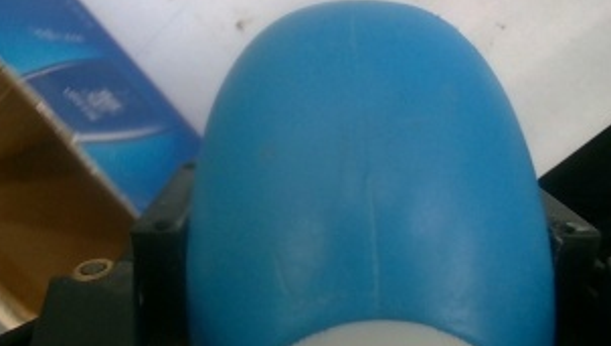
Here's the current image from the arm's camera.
1. From the camera's viewpoint, is the box near (x=23, y=122) closer in than point (x=561, y=61)?
(A) No (B) Yes
B
2. What's the camera depth reading for point (x=59, y=203)?
(A) 0.315 m (B) 0.653 m
A
3. Estimate how far from the lens the bottle near (x=367, y=203) is.
(A) 0.117 m (B) 0.067 m
B
4. Depth estimate for point (x=69, y=88), please.
(A) 0.238 m (B) 0.123 m
A
5. Need the camera-distance difference: point (x=595, y=81) minus point (x=156, y=328).
(A) 0.628 m (B) 0.952 m (C) 0.273 m (D) 0.414 m
C
